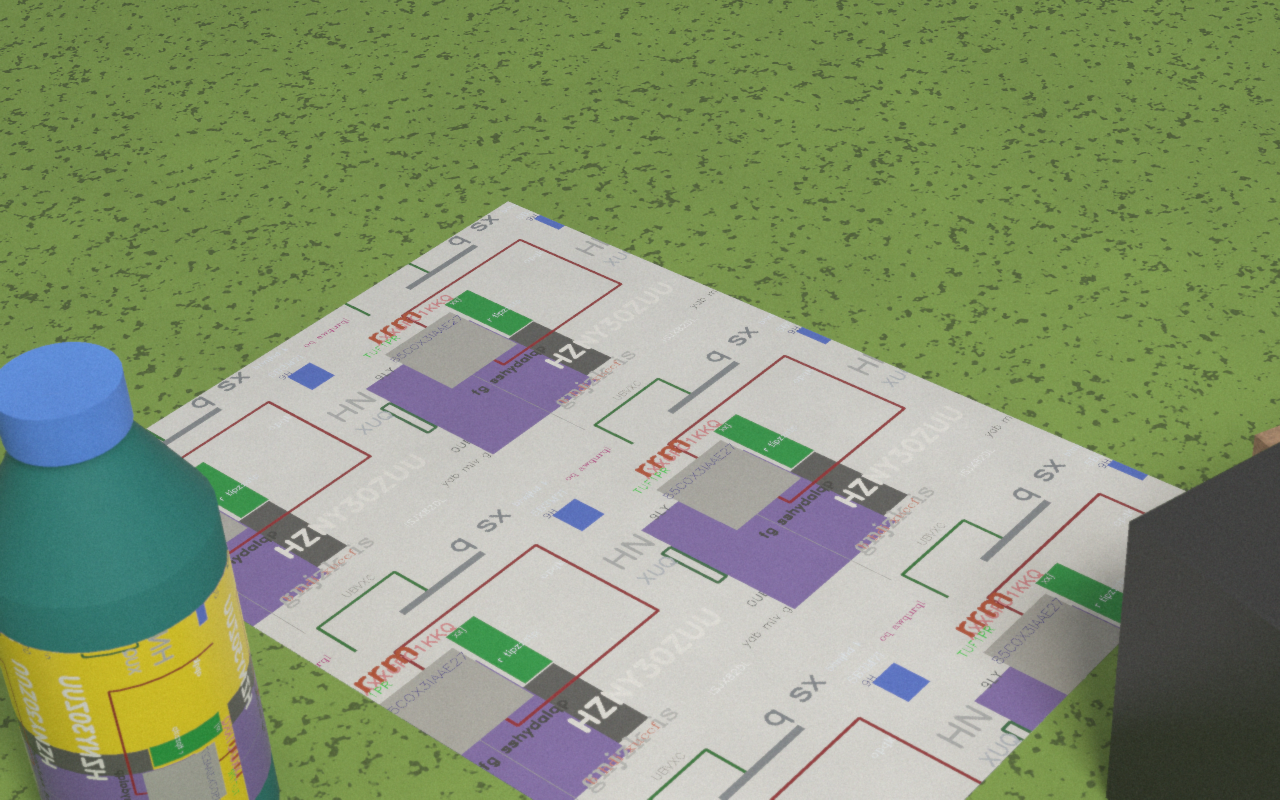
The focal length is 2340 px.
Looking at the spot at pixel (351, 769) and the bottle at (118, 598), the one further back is the spot at pixel (351, 769).
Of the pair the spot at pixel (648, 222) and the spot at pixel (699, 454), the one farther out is the spot at pixel (648, 222).
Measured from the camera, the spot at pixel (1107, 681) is 63 cm away.
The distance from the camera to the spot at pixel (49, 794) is 58 cm.
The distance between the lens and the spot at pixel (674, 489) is 71 cm.
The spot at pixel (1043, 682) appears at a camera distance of 63 cm.
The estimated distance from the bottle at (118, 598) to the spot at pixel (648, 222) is 34 cm.
